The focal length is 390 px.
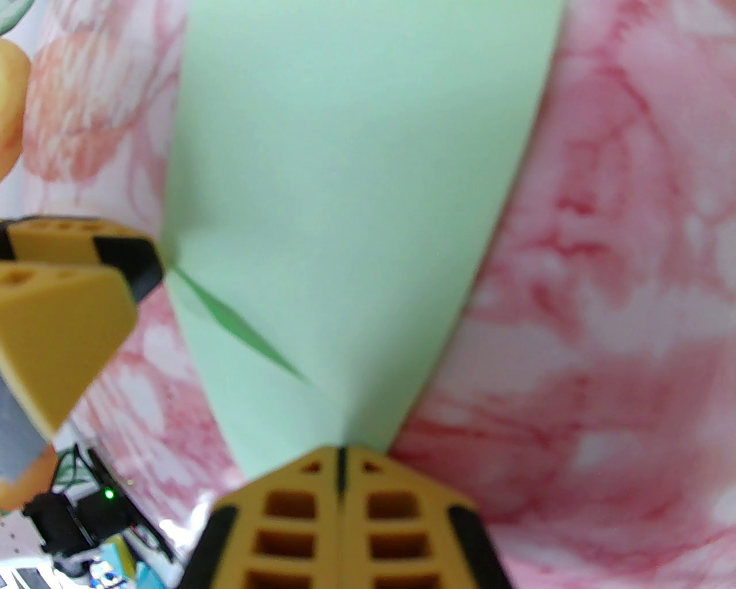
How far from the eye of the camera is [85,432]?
0.38 m

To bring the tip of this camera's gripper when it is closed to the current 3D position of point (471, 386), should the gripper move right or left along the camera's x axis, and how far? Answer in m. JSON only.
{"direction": "right", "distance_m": 0.022}

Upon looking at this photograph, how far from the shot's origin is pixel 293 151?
3.21 inches

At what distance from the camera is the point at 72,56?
0.18 metres

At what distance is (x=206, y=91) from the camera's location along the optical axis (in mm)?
95

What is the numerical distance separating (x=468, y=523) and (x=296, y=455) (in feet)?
0.20

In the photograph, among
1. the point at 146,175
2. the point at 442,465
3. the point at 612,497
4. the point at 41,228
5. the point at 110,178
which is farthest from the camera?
the point at 110,178

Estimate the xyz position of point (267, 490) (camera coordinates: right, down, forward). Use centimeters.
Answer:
(-1.6, 4.2, 6.8)

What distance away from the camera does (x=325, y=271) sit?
8.4cm

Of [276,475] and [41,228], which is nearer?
[276,475]

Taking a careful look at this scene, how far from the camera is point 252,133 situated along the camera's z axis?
0.288 feet

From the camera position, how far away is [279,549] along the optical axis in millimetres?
61

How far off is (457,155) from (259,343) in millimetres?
70

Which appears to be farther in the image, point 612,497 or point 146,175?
point 146,175

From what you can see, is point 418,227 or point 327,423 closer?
point 418,227

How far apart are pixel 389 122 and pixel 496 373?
5.1cm

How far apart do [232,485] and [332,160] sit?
0.14 metres

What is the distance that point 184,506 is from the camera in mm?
195

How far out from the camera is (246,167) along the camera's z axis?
3.58 inches

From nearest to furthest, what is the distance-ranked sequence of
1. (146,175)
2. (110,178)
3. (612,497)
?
(612,497) → (146,175) → (110,178)

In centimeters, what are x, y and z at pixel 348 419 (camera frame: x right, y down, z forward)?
(0.0, 3.4, 8.9)

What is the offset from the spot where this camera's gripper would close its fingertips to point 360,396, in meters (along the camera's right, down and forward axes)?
(0.001, -0.023, -0.004)

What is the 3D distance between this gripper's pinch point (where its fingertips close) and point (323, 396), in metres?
0.02

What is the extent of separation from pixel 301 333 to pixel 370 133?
0.159 feet

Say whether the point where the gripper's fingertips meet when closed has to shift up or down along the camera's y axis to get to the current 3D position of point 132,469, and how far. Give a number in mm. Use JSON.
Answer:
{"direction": "down", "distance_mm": 111}

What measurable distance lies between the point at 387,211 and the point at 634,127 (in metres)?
0.05

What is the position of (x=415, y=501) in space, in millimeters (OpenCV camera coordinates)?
(13, 44, 67)
